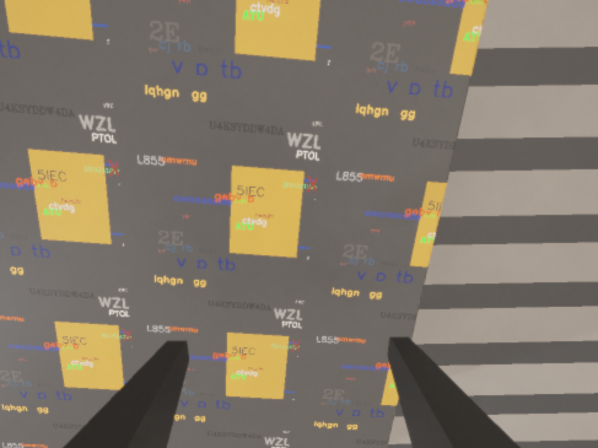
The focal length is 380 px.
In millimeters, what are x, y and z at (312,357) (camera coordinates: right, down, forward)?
(6, 55, 156)

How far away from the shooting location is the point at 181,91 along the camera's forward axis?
0.391ft

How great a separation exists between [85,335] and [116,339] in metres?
0.012

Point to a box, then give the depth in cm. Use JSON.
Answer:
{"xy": [213, 205], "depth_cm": 13.2}

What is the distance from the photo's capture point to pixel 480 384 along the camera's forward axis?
0.737 feet

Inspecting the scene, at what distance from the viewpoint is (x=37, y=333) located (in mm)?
149

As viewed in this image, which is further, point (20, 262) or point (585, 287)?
point (585, 287)

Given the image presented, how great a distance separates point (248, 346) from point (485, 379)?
154mm

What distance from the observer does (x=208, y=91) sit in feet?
0.392

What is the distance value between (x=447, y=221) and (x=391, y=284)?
6.4 cm

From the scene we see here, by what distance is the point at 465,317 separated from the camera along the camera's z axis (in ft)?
0.683

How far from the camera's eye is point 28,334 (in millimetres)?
149

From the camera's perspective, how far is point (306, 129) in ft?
0.407

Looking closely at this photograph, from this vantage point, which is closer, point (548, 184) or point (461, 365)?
point (548, 184)

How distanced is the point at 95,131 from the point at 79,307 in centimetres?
6.9

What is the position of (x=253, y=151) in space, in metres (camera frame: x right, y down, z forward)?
(-0.015, -0.024, 0.126)

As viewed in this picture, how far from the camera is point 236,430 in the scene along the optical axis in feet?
0.553

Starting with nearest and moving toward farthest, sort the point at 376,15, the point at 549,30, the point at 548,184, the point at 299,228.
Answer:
the point at 376,15 → the point at 299,228 → the point at 549,30 → the point at 548,184
